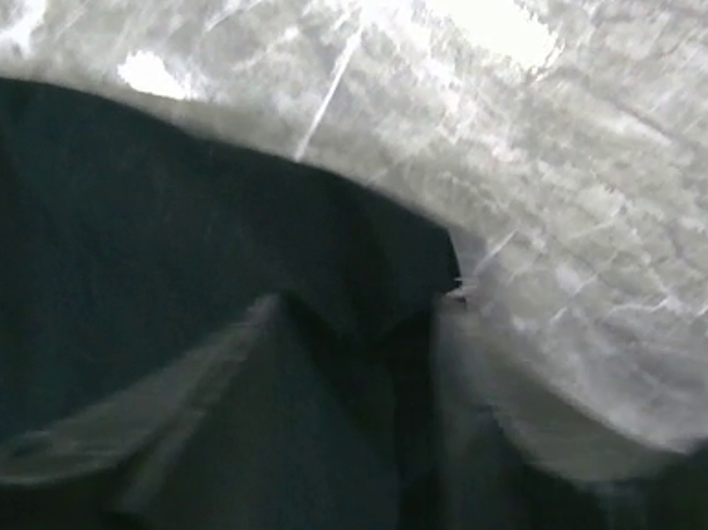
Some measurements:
The depth at pixel column 98, row 393 is 0.23 metres.
Pixel column 28, row 250 sits 0.23 metres from the camera.
From where the picture was taken, pixel column 466, row 457 is about 0.09 metres away.
In this image, the depth of pixel column 402, row 422 is roughly 0.21 metres.
The camera sees pixel column 560, row 109 at a depth of 0.19 metres.
The difference in camera distance, pixel column 353, row 435 minus pixel column 472, row 501, is 0.12 metres.
Pixel column 28, row 250 and pixel column 472, row 501 are 0.19 metres apart.
The 3D distance between pixel column 98, row 393 and pixel column 560, row 109 comes to 0.16 metres.
